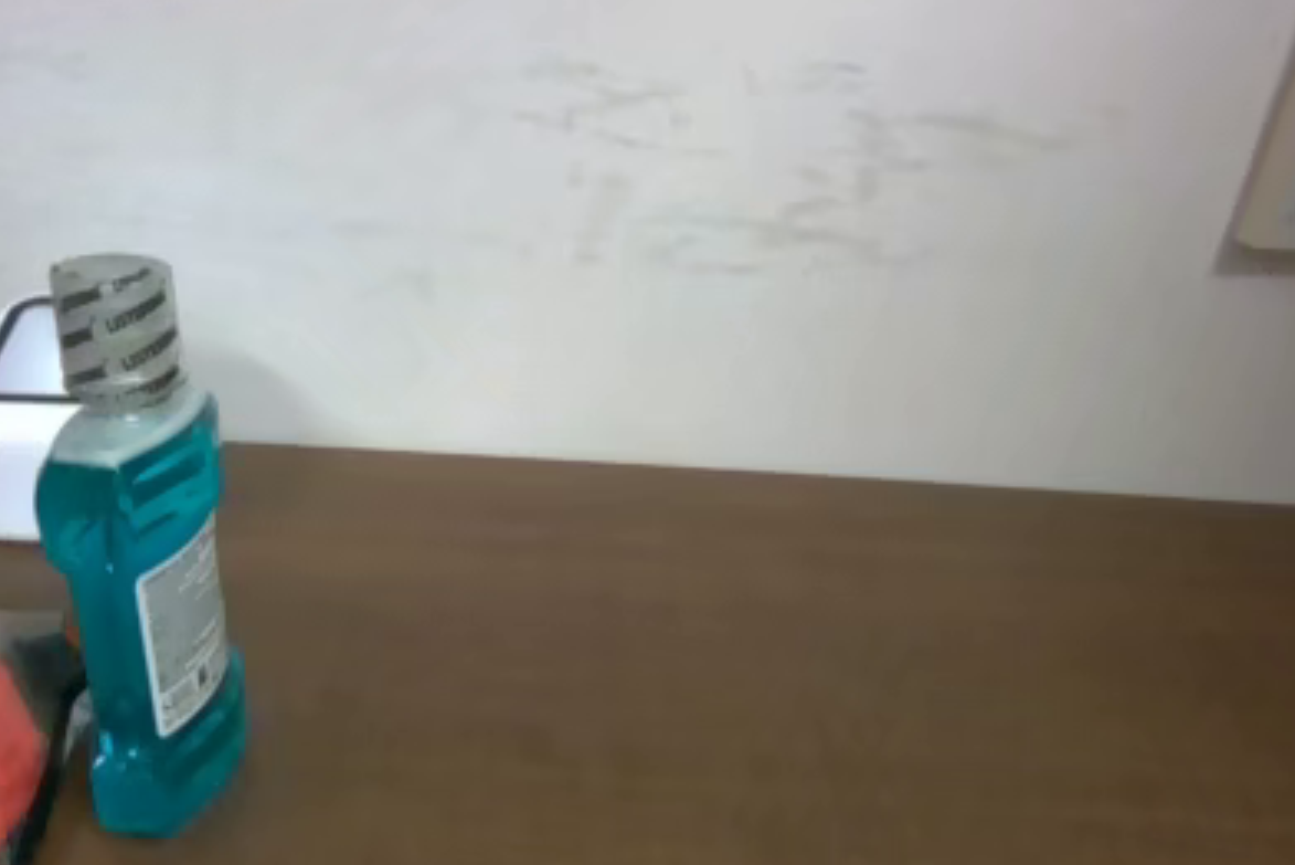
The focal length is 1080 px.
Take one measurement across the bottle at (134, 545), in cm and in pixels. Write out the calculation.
Real span: about 17.5 cm
Edges: (106, 258), (163, 832)
Apparent span = sqrt((163 - 106)^2 + (832 - 258)^2) = 577 px
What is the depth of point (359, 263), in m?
0.584
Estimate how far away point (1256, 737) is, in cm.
41.7
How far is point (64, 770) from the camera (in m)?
0.373
